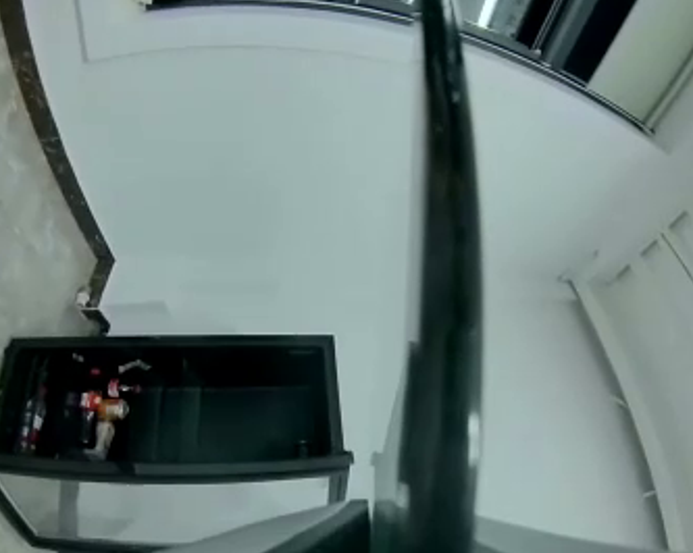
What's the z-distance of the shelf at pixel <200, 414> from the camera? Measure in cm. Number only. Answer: 95.9
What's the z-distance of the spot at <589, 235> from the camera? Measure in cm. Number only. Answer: 149.2
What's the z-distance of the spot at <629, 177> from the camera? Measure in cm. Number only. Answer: 119.4
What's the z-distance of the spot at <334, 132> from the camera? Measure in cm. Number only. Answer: 108.2
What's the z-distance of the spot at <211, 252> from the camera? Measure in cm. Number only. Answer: 142.6
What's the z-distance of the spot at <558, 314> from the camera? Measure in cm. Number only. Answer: 167.6
